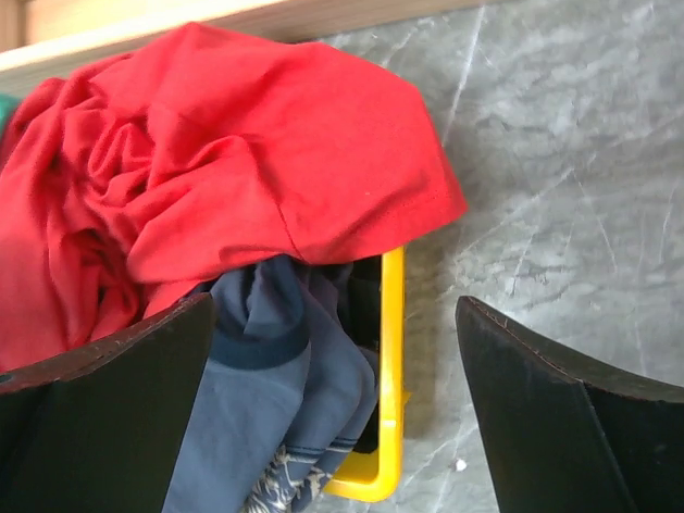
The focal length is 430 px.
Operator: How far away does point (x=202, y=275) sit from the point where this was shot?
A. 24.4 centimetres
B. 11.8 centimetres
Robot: A.
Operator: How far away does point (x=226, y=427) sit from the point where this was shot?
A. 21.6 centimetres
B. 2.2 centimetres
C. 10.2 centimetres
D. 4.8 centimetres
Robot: A.
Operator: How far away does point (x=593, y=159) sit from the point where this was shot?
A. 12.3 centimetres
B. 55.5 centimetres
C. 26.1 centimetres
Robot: C.
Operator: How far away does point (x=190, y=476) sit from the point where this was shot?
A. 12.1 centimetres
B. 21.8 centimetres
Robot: B.
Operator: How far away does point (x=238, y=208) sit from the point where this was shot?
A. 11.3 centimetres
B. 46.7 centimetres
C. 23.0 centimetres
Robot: C.
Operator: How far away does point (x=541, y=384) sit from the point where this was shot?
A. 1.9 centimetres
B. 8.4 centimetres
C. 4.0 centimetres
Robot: B.
